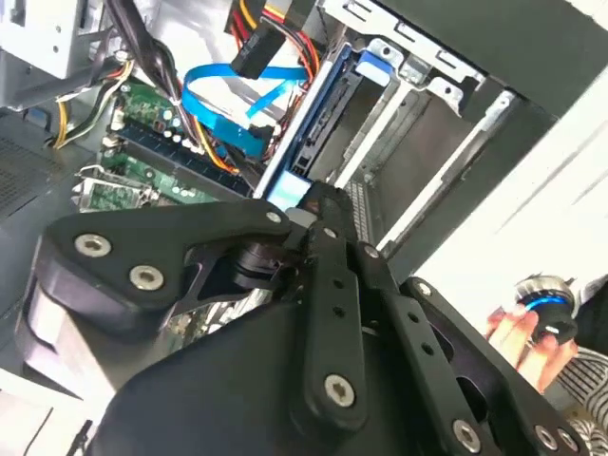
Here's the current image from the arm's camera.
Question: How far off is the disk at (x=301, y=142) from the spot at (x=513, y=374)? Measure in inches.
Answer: Estimated: 6.1 inches.

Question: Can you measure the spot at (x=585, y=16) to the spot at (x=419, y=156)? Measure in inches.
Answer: approx 5.5 inches

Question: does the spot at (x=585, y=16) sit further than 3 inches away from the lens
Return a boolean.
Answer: True

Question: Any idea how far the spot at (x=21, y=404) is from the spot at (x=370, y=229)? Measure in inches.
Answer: roughly 66.4 inches

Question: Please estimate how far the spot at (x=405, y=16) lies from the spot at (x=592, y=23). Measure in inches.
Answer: Best guess: 2.9 inches.

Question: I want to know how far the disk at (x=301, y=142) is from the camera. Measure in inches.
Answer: Estimated at 8.4 inches.

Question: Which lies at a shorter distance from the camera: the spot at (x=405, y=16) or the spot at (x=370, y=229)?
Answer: The closer one is the spot at (x=405, y=16).

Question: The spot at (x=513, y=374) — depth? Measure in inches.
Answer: It's roughly 3.9 inches from the lens.

